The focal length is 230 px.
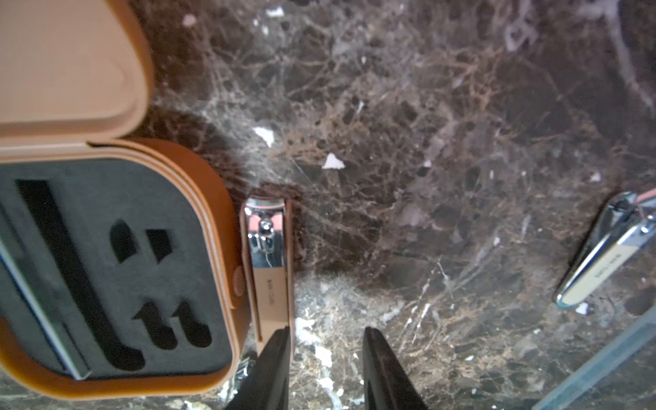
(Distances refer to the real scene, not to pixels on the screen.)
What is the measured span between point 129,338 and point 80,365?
2.6 cm

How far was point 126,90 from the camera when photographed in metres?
0.069

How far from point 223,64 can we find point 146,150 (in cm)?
3.8

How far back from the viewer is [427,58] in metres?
0.082

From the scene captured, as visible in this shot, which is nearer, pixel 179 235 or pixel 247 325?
pixel 179 235

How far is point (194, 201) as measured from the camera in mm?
77

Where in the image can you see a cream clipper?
(604, 248)

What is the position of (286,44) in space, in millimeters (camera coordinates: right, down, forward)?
(-13, -54, 80)

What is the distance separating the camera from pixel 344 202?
3.91 inches

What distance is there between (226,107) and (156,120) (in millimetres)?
27

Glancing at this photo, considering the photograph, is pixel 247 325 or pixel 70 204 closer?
pixel 70 204

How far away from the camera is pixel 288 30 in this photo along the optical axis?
7.9cm

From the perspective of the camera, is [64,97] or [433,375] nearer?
[64,97]

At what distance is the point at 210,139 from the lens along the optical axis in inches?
3.54

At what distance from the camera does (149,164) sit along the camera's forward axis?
0.072 metres

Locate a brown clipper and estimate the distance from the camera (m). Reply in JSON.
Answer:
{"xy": [270, 263], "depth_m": 0.093}

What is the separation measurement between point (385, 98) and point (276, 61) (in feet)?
0.136

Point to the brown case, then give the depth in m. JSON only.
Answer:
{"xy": [107, 265], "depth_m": 0.089}

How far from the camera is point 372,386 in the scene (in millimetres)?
81

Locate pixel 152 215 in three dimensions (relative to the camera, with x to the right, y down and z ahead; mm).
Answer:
(-60, 1, 80)
